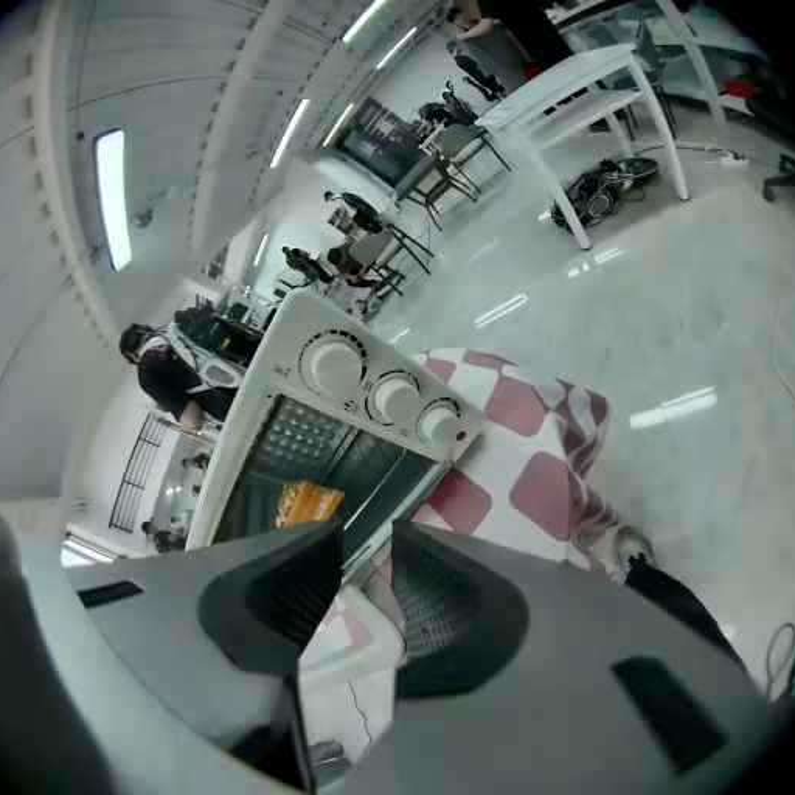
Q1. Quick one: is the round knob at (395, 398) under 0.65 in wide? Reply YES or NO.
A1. NO

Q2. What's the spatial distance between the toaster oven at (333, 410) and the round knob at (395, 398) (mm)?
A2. roughly 54 mm

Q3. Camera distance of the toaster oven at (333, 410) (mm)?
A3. roughly 198 mm

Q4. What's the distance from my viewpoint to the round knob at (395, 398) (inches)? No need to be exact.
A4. roughly 7 in

